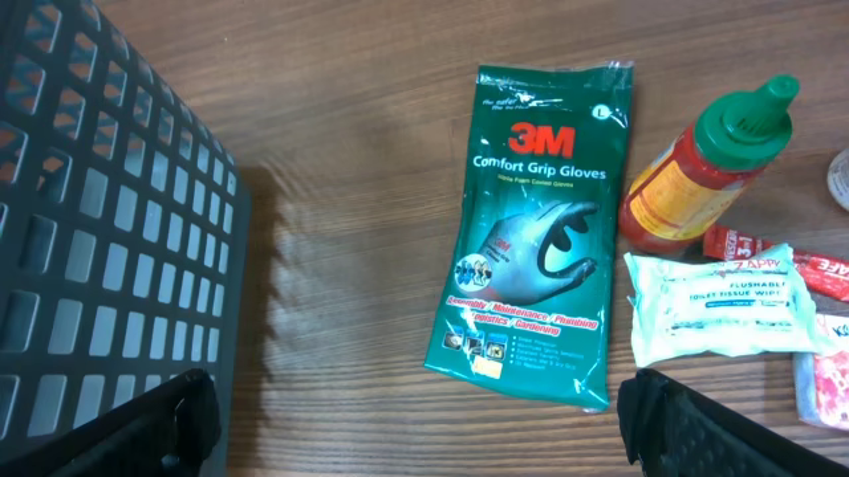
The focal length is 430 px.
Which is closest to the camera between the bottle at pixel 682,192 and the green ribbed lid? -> the green ribbed lid
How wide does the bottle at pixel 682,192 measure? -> about 4.7 cm
